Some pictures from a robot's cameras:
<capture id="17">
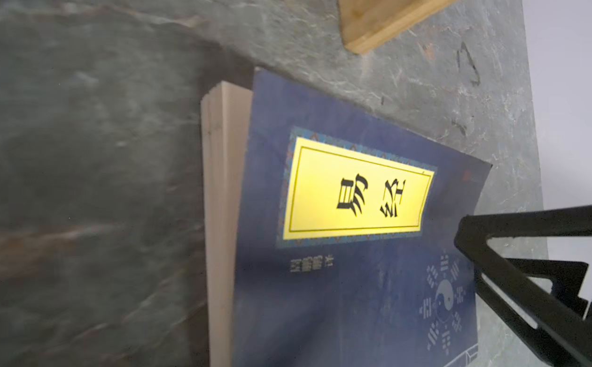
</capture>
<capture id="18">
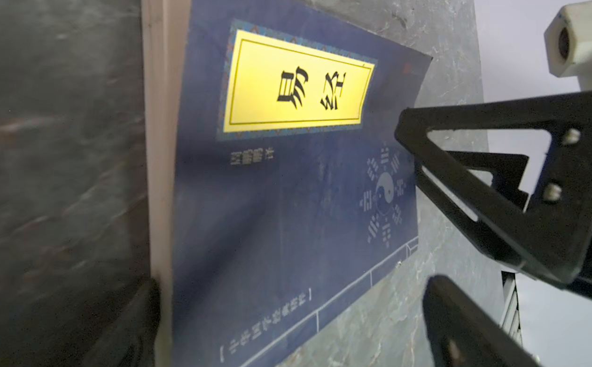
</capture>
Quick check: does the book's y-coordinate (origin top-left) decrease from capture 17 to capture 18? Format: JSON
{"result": "yes"}
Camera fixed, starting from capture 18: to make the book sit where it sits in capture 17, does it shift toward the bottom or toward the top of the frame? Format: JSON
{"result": "toward the bottom"}
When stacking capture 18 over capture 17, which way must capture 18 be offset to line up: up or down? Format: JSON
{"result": "down"}
